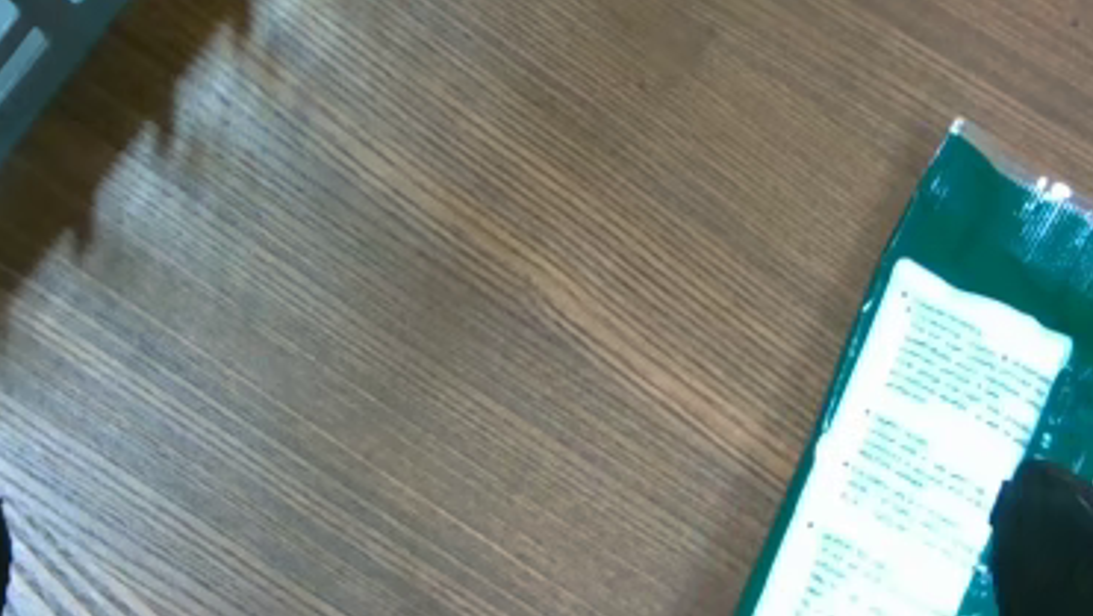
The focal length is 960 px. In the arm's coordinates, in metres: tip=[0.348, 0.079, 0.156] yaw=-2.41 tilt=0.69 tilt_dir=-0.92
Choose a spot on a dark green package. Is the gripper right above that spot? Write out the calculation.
Dark green package: at (1056, 343)
Going straight down, the gripper lands at: (460, 446)
Error right in the image ≈ 0.165 m
Error up in the image ≈ 0.029 m
Image right, in the arm's axes = (cos(yaw), sin(yaw)) = (cos(-2.41), sin(-2.41)) = (-0.744, -0.668)
Image up, in the arm's axes = (-sin(yaw), cos(yaw)) = (0.668, -0.744)
Move = error right · image right + error up · image up = 0.165 · (-0.744, -0.668) + 0.029 · (0.668, -0.744) = (-0.103, -0.132) m
Target = tip + move = (0.348, 0.079) + (-0.103, -0.132) = (0.245, -0.053) m
Length of the move = √((-0.103)² + (-0.132)²) = 0.167 m
Lined up (within 0.02 m)? 0.167 ≥ 0.02, so no
